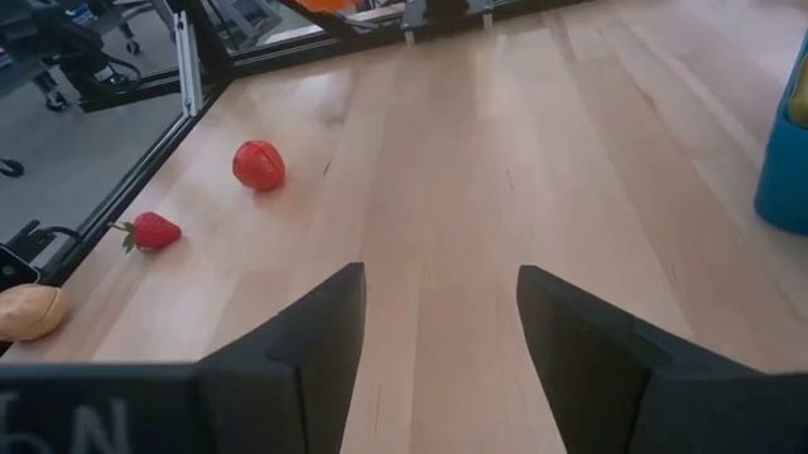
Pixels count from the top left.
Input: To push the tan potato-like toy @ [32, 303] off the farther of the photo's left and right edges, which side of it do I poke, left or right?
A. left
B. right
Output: A
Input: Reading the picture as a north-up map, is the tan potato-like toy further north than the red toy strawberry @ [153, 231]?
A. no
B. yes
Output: A
